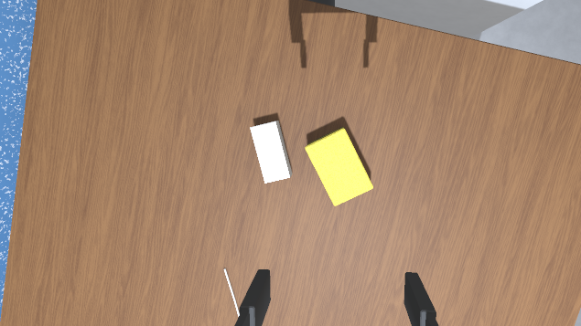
Between the block at pixel x=271, y=152 and the point at x=269, y=48, the end-of-arm tool is nearest to the block at pixel x=271, y=152.
Seen from the wrist camera, the sponge at pixel x=338, y=166 is offset from the fingertips by 0.2 centimetres right.
The point at x=313, y=7 is located 39.7 centimetres from the end effector's fingertips.
The TCP must translate sideways to align with the point at x=511, y=90, by 27.3 centimetres right.
In the wrist camera image, pointing straight at the sponge at pixel x=338, y=166 requires the gripper to move up.
